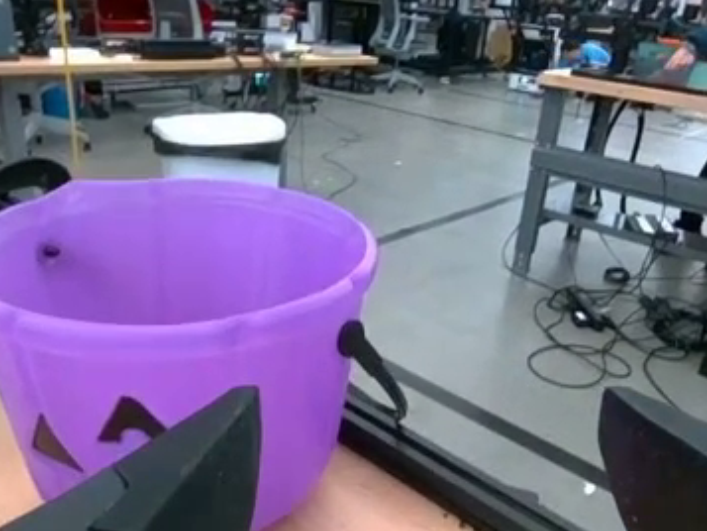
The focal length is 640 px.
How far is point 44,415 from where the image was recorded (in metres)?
0.238

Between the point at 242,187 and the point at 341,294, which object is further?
the point at 242,187

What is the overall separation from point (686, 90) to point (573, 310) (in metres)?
0.855

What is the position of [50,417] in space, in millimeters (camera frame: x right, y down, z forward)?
(-113, 57, 237)

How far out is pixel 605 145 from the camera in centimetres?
281.5

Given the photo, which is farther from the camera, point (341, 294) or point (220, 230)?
point (220, 230)

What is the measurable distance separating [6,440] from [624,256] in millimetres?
2969

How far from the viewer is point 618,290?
2569mm

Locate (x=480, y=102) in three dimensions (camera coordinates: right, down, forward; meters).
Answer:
(1.109, -1.414, 5.619)

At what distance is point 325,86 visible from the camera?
19.524 ft

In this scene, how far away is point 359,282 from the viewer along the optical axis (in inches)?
10.27

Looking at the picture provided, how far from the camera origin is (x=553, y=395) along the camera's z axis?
6.202 feet

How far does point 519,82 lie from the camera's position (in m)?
5.967

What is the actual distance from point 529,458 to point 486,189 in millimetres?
2440

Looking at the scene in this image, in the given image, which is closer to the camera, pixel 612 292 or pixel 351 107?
pixel 612 292

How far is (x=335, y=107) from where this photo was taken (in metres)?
5.373

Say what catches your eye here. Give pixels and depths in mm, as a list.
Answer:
- purple bucket (165,341): 213 mm

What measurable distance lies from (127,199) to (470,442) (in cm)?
147.8
